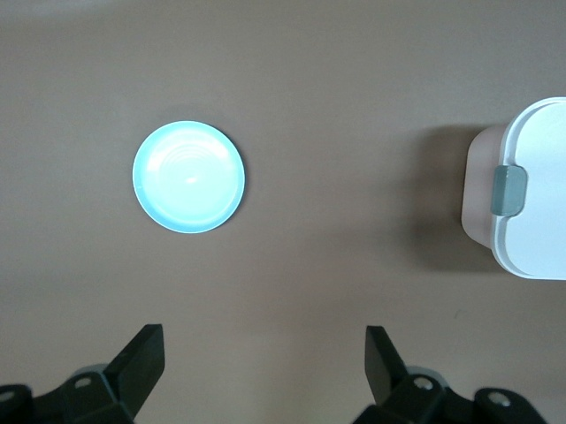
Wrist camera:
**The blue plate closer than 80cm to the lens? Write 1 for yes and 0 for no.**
1

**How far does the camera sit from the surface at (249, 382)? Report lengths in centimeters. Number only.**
64

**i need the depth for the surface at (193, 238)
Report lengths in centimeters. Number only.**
60

